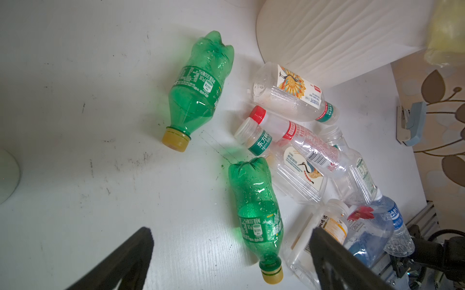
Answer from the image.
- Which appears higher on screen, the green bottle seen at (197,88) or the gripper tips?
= the green bottle seen at (197,88)
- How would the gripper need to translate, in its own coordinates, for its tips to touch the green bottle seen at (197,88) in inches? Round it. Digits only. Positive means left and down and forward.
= [1, -2, 6]
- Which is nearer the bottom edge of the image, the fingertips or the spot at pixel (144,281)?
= the spot at pixel (144,281)
